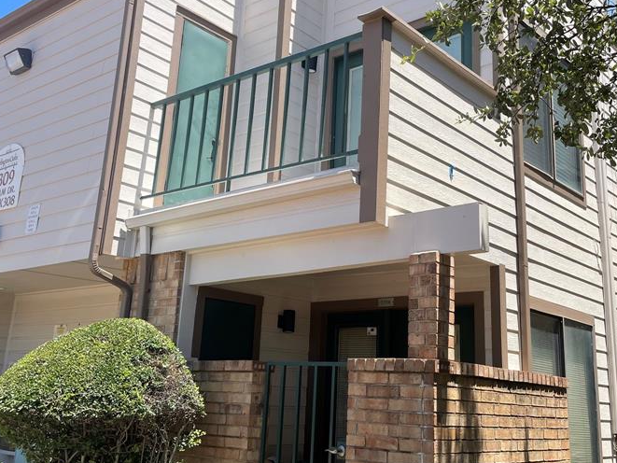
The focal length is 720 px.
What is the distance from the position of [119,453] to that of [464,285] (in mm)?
3818

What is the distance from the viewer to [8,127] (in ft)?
30.1

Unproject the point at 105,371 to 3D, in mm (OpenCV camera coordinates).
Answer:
(-1604, 1110, 5851)

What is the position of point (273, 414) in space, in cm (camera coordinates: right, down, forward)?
(-40, 212, 846)

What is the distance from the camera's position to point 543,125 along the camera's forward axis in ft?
27.4

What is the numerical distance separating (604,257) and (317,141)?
3913 millimetres

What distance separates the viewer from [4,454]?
400 inches

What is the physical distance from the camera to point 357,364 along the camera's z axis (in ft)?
18.1

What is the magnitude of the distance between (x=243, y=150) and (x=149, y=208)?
137cm

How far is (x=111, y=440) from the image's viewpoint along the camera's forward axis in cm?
599

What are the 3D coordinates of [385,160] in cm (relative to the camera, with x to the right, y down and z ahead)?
(61, -56, 560)

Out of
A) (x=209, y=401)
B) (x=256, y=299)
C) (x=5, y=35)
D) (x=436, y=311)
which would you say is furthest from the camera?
(x=5, y=35)

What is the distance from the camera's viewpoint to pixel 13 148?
8926 millimetres

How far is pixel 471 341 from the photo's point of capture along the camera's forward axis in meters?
7.78

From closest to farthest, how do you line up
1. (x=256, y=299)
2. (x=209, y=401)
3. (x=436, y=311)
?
(x=436, y=311) < (x=209, y=401) < (x=256, y=299)

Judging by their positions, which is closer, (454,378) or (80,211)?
(454,378)

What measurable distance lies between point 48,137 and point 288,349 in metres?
3.79

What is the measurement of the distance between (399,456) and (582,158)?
5365 mm

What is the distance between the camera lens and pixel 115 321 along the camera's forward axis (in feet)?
21.3

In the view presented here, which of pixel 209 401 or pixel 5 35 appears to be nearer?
pixel 209 401

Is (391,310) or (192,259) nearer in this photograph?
(192,259)

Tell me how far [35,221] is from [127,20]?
246 cm

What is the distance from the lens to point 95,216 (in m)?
7.32
